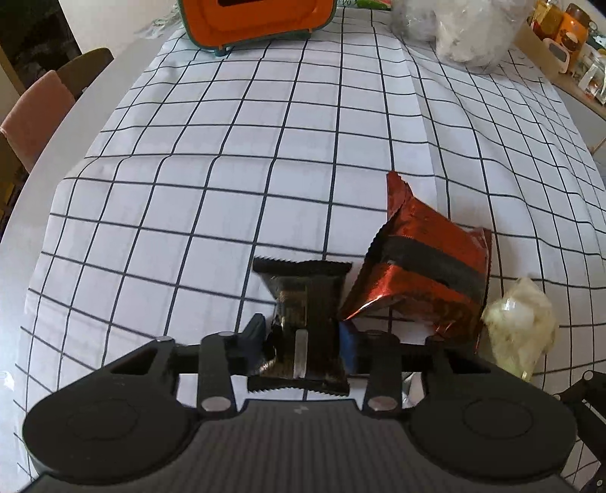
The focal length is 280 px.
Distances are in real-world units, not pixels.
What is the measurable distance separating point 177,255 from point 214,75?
0.721 ft

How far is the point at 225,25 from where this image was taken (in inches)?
9.49

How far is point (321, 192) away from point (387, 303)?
10.2 cm

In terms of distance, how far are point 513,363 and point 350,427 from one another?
134 millimetres

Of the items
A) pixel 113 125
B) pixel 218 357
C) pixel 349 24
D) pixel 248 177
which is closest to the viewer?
pixel 218 357

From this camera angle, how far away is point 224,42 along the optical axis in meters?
0.260

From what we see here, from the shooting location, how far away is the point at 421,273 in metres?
0.127

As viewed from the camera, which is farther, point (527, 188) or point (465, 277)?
point (527, 188)

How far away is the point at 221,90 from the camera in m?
0.255

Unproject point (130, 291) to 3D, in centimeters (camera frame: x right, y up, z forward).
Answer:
(-12.0, -2.7, 17.5)

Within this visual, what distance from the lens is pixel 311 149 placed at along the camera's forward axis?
21.9 cm

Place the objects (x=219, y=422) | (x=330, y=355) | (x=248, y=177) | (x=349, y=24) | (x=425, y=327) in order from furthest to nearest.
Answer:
(x=349, y=24) > (x=248, y=177) > (x=425, y=327) > (x=330, y=355) > (x=219, y=422)

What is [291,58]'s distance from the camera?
0.910 ft

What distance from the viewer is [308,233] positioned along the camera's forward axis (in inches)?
7.52

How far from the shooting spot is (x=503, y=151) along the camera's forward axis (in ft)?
0.751

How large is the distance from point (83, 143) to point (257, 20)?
0.246 m

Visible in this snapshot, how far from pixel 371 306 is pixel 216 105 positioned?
23.5 centimetres

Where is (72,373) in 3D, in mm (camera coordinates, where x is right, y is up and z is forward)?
(-172, -91, 149)

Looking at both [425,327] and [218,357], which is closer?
[218,357]

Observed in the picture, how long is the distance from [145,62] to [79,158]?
18.8cm

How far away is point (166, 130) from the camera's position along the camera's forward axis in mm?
233

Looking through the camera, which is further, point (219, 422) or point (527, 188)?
point (527, 188)

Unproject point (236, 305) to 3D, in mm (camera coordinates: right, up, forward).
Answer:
(-40, -33, 172)
